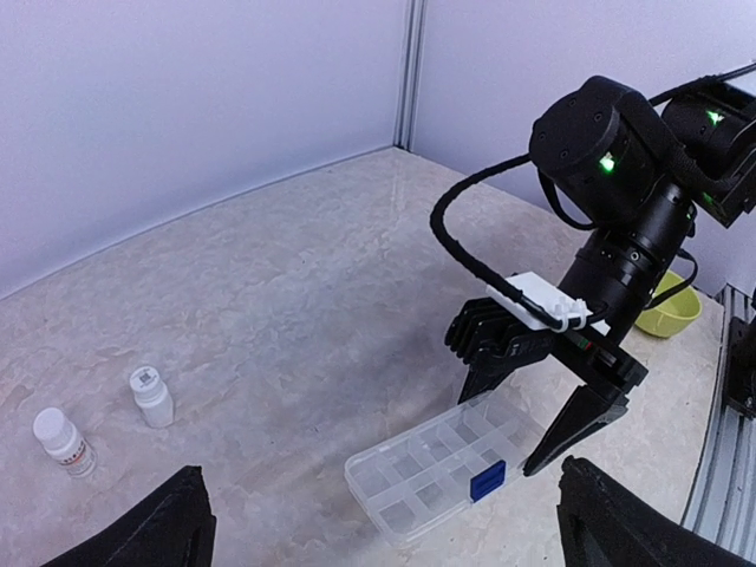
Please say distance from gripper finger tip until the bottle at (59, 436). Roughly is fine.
272 millimeters
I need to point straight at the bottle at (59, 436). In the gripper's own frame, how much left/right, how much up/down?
231 millimeters to the left; 110 millimeters down
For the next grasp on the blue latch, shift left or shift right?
Right
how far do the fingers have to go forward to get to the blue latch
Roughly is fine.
80 millimeters
